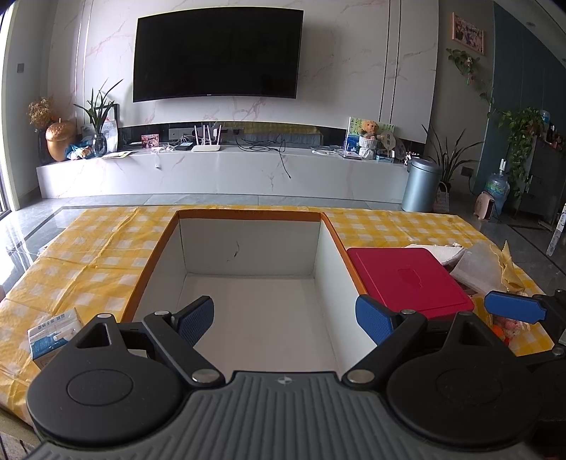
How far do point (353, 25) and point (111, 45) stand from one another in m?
1.911

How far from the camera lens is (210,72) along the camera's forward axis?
5.004 feet

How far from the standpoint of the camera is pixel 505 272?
0.291 metres

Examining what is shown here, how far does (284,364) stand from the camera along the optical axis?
282 millimetres

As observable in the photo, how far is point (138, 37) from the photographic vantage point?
129.0cm

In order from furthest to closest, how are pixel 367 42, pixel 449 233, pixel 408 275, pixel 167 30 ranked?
pixel 367 42 → pixel 167 30 → pixel 449 233 → pixel 408 275

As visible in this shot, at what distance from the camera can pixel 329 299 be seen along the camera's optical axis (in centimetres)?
33.8

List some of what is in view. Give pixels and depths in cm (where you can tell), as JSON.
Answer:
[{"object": "TV wall", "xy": [218, 53], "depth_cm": 145.8}, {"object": "grey bin", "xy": [421, 184], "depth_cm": 168.6}, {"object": "small blue-and-white carton", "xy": [53, 334]}, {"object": "red box", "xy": [410, 280], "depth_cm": 25.3}, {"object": "open cardboard box", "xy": [248, 248], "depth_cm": 39.3}]

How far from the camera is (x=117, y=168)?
1.631 metres

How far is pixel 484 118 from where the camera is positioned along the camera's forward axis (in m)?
1.881

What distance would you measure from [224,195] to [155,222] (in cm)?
130.3

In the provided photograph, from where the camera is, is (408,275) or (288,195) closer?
(408,275)

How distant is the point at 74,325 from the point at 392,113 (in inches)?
89.26

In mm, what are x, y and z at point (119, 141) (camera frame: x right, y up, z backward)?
(-1362, 790, -1777)

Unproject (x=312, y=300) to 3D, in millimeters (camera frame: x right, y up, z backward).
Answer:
(42, -93, -382)

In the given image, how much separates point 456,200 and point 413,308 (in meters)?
2.602

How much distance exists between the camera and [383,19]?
144.5cm

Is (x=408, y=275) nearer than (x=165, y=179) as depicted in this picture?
Yes
